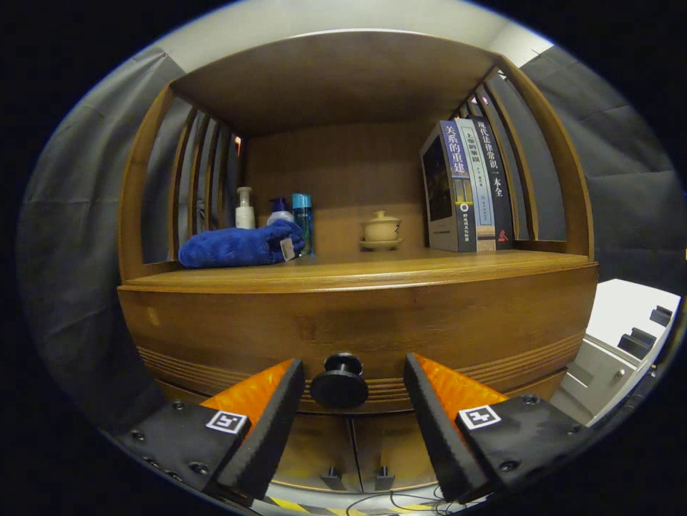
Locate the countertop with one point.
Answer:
[390,271]

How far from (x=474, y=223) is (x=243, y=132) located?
60.9cm

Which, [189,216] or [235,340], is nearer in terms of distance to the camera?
[235,340]

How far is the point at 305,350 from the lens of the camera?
17.2cm

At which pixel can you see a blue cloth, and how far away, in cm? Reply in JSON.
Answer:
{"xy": [240, 245], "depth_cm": 32.2}

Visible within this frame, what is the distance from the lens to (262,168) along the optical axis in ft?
1.878

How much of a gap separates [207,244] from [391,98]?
0.508 meters

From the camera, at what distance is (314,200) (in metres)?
0.569

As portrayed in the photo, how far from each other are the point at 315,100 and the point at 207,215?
0.370 m

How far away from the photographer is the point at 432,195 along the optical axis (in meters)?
0.440

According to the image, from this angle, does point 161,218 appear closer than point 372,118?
Yes

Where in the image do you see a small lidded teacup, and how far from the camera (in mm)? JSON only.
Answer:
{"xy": [380, 230], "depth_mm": 471}

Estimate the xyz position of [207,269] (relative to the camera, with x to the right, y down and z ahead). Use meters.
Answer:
(-0.206, 0.017, 0.311)

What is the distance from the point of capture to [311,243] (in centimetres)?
52.8

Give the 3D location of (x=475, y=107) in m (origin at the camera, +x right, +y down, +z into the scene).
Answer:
(0.271, -0.372, 0.335)

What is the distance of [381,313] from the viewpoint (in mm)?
167

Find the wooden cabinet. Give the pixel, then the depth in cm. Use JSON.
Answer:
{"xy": [355, 322], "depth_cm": 16.9}

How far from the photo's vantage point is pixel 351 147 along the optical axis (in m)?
0.545

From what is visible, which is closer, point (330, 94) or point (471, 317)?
point (471, 317)

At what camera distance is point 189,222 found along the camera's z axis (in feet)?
1.247

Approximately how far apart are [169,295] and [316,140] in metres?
0.552
